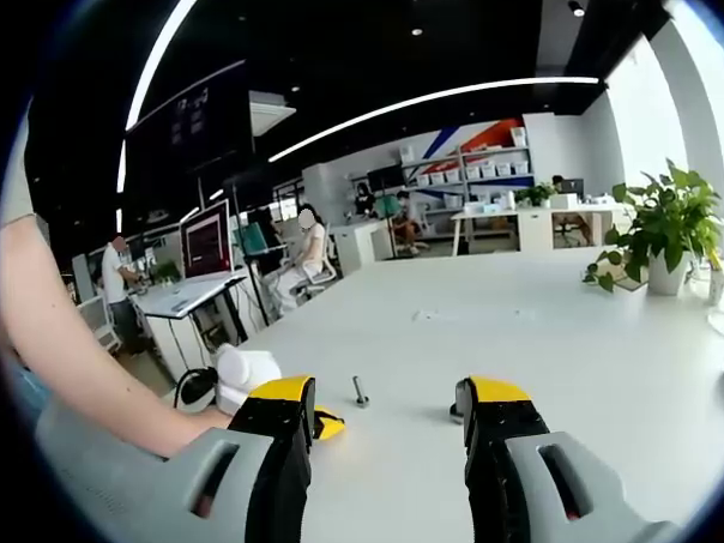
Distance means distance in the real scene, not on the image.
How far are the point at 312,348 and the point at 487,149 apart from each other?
4.675 metres

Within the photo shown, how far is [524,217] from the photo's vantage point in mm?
2379

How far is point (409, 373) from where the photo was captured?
0.426 m

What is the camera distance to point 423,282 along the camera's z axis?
0.877 metres

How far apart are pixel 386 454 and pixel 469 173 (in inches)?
187.55

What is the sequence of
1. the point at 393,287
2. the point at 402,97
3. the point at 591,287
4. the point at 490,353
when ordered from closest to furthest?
the point at 490,353
the point at 591,287
the point at 393,287
the point at 402,97

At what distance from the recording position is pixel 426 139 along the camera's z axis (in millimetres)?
4197

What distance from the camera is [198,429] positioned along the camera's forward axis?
0.634 feet

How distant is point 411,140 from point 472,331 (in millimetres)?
4678

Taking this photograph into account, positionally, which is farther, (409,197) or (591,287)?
(409,197)

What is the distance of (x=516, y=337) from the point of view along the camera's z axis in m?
0.432

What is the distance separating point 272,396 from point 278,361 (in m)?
0.521

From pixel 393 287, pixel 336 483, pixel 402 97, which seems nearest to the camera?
pixel 336 483

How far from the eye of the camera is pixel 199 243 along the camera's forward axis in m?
0.997

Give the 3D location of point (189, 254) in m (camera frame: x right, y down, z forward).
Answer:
(-0.849, -0.080, 1.030)

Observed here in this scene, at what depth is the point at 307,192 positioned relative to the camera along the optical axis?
16.537ft

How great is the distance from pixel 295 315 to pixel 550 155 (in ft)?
15.793

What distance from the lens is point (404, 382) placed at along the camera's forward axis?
1.322ft

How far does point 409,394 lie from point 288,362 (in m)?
0.298

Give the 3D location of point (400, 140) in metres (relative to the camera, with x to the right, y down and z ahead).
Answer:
(0.713, -2.506, 4.326)

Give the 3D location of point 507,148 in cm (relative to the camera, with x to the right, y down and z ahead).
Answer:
(260.3, -225.9, 361.8)

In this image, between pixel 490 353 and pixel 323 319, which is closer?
pixel 490 353

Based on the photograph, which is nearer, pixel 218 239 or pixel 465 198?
pixel 218 239
